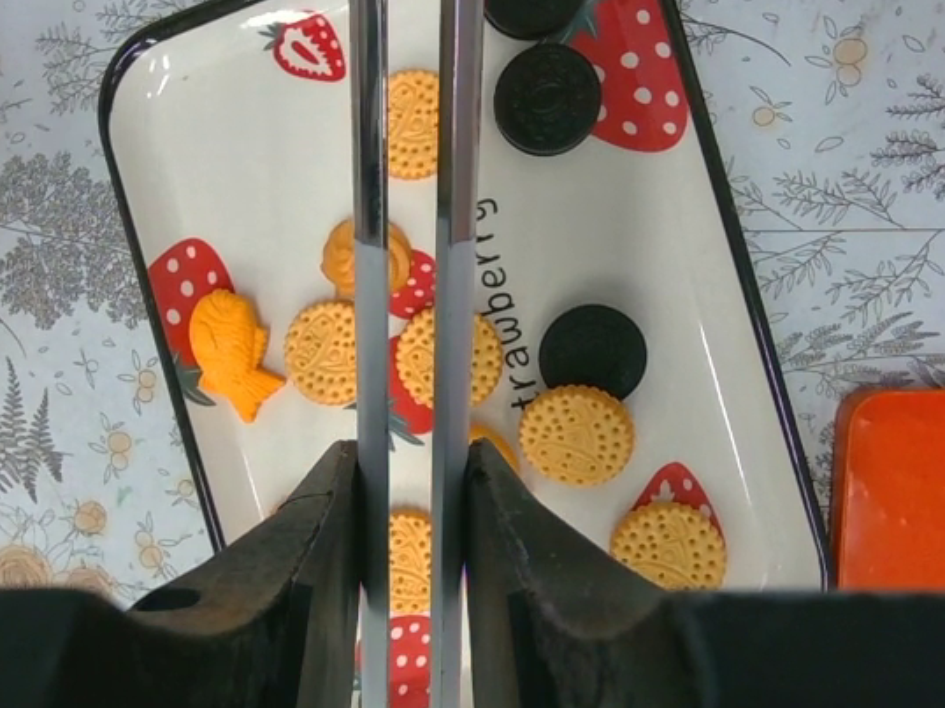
In a left-right flipped copy of this picture, which side would the round golden cookie near (573, 422) be on relative to the orange swirl cookie near (413, 83), right or left?
=> left
If you scanned the image starting at its left edge, which would you reach last, the orange swirl cookie near (413, 83) or the round golden cookie near (573, 422)?
=> the round golden cookie
If the picture loses rows of pixels from its top, does the round golden cookie near (573, 422) outlast the orange swirl cookie near (413, 83)?
=> yes
